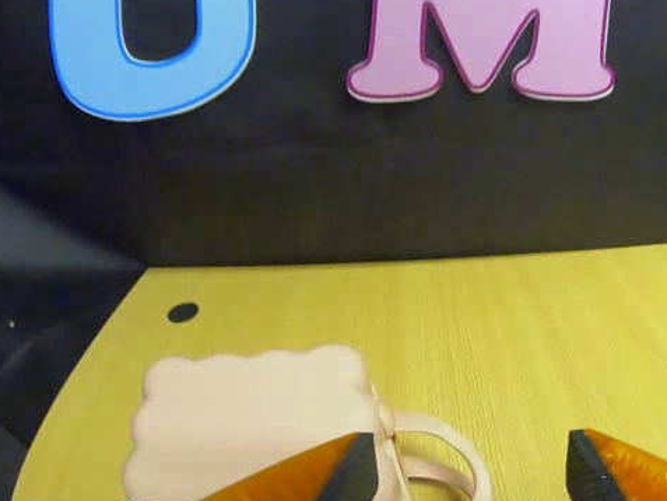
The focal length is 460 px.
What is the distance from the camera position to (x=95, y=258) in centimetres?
68.4

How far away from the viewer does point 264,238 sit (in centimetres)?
66.8

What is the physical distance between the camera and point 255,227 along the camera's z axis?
656 millimetres

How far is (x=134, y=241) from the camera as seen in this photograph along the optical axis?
0.685 meters

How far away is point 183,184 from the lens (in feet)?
1.996

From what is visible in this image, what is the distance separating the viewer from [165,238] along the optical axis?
679mm

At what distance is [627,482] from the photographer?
9.0 centimetres

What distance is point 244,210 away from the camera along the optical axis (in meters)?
0.636
